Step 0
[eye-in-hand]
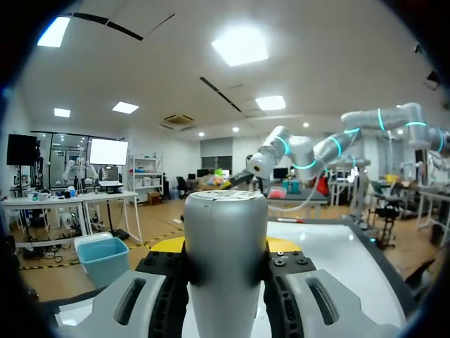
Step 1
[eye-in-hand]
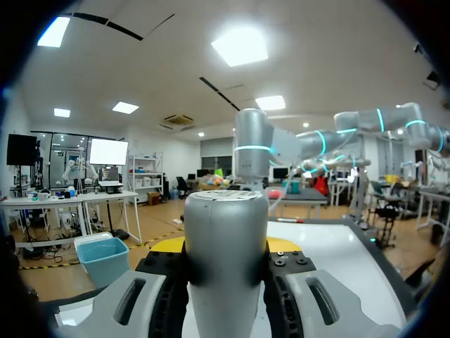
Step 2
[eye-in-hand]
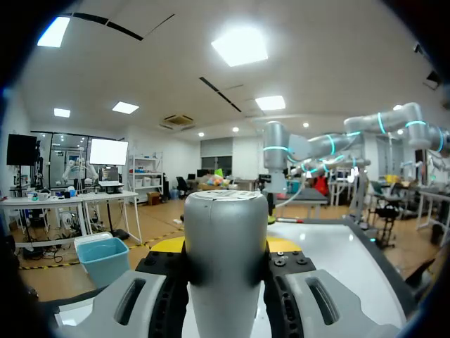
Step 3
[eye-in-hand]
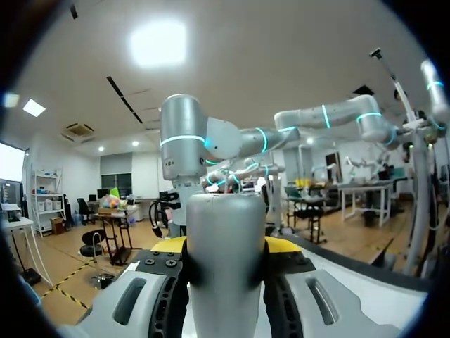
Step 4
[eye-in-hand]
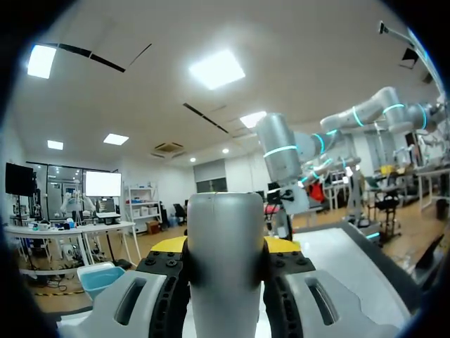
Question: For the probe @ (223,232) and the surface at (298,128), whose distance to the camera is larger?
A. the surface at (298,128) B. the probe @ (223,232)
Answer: A.

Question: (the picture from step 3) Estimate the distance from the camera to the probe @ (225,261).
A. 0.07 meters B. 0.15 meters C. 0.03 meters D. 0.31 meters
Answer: A.

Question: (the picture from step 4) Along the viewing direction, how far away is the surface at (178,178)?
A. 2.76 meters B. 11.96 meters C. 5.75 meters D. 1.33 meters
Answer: C.

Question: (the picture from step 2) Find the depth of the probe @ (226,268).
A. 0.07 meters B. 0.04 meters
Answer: A.

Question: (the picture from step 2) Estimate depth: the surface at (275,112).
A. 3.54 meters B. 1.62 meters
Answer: A.

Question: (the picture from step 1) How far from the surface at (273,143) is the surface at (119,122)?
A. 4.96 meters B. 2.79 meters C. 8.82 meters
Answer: A.

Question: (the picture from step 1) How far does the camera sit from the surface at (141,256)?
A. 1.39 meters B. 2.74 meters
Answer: A.

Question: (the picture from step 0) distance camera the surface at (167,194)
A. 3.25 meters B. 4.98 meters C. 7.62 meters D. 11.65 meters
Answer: B.

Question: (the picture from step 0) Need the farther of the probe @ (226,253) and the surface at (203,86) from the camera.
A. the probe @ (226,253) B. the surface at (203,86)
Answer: B.

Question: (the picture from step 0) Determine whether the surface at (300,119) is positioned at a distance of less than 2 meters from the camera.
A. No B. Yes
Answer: A.

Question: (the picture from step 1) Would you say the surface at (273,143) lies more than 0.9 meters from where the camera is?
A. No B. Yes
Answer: A.

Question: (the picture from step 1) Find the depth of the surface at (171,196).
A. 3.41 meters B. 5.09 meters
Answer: B.

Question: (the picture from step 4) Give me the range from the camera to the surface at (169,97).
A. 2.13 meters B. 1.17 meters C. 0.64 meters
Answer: A.

